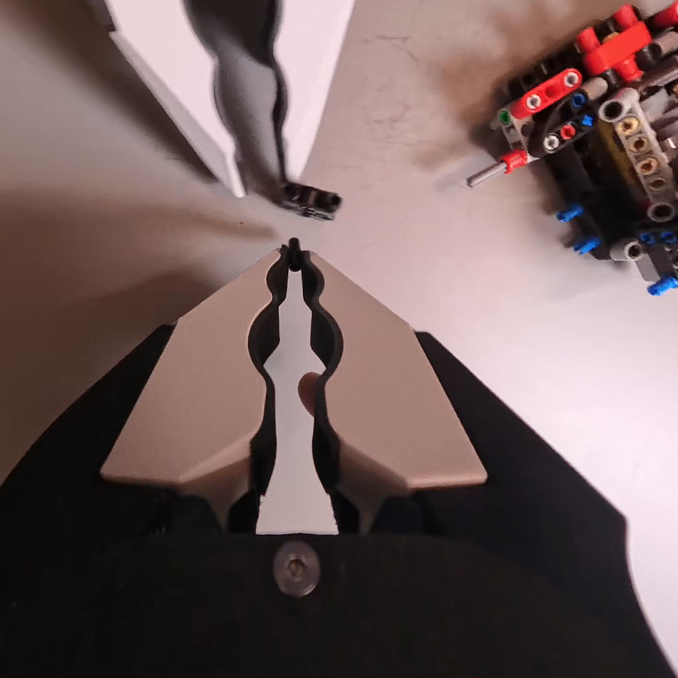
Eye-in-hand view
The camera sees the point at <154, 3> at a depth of 8.7cm.
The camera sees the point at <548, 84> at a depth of 14.3cm.
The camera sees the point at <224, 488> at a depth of 7.1cm.
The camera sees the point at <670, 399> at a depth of 20.4cm.
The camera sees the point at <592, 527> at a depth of 6.6cm.
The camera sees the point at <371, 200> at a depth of 16.4cm.
